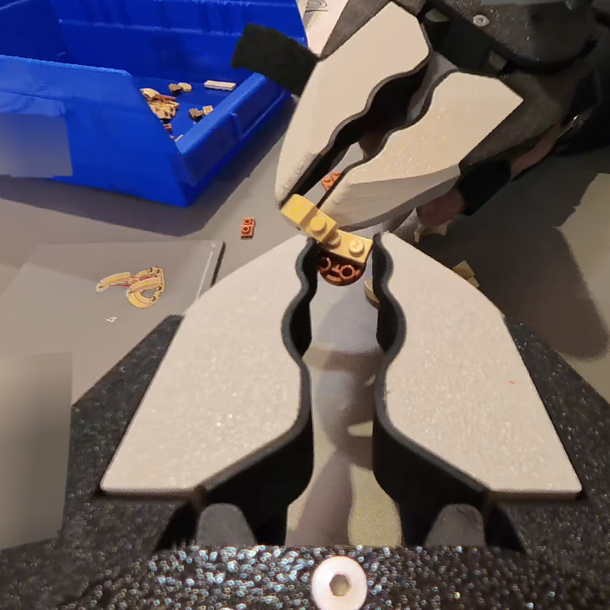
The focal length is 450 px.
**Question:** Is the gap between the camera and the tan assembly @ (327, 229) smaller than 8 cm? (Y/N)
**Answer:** N

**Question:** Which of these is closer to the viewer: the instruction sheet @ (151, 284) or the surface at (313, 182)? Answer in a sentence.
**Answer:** The instruction sheet @ (151, 284) and the surface at (313, 182) differ in depth, and the closer of them is the surface at (313, 182).

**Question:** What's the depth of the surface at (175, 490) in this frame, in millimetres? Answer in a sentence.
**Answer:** The surface at (175, 490) lies at roughly 66 mm from the camera.

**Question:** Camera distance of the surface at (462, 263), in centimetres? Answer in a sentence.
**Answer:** Along the camera's viewing axis, the surface at (462, 263) is 25.3 cm out.

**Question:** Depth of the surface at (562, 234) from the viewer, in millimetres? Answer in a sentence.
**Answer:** From the viewpoint of this photo, the surface at (562, 234) is 270 mm away.

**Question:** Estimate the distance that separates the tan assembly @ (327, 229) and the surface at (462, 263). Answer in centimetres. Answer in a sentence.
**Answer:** The distance separating the tan assembly @ (327, 229) and the surface at (462, 263) is roughly 14.3 cm.

